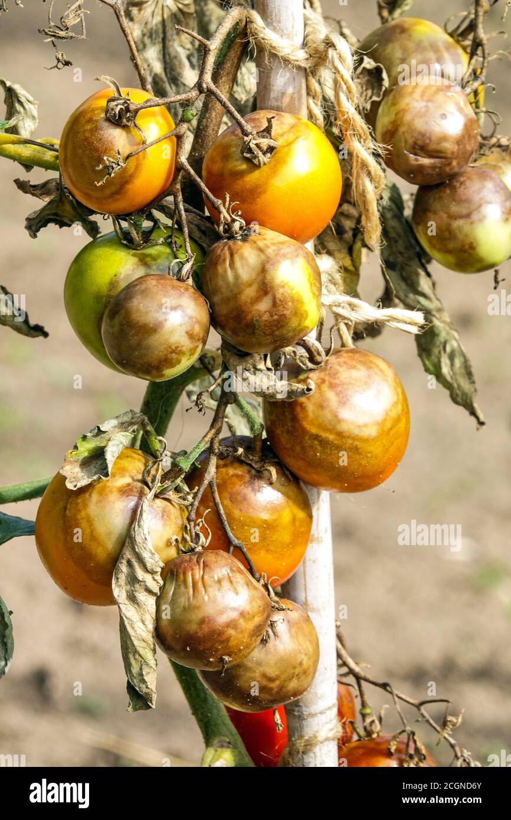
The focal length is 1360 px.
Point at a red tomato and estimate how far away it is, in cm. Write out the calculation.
Pixel: (261, 735)
Endpoints: (227, 706), (279, 759)
Span in pixels = √((279 − 227)² + (759 − 706)²) = 74 px
Actual span ≈ 4.1 cm
Distance = focal length × actual span ÷ span in pixels = 1360 × 4.1 ÷ 74 = 75.4 cm
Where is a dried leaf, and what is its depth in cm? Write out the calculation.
Pixel: (425, 299)
Endpoints: (384, 189), (479, 424)
Span in pixels = √((479 − 384)² + (424 − 189)²) = 253 px
Actual span ≈ 13.0 cm
Distance = focal length × actual span ÷ span in pixels = 1360 × 13.0 ÷ 253 = 69.9 cm
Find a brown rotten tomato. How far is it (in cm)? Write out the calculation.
Pixel: (99, 528)
Endpoints: (50, 572), (150, 461)
Span in pixels = √((150 − 50)² + (572 − 461)²) = 149 px
Actual span ≈ 6.6 cm
Distance = focal length × actual span ÷ span in pixels = 1360 × 6.6 ÷ 149 = 60.2 cm
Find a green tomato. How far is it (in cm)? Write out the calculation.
Pixel: (110, 281)
Endpoints: (71, 321), (179, 231)
Span in pixels = √((179 − 71)² + (321 − 231)²) = 141 px
Actual span ≈ 6.3 cm
Distance = focal length × actual span ÷ span in pixels = 1360 × 6.3 ÷ 141 = 60.8 cm
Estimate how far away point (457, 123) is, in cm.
65.2
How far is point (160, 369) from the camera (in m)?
0.57
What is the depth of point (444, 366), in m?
0.70
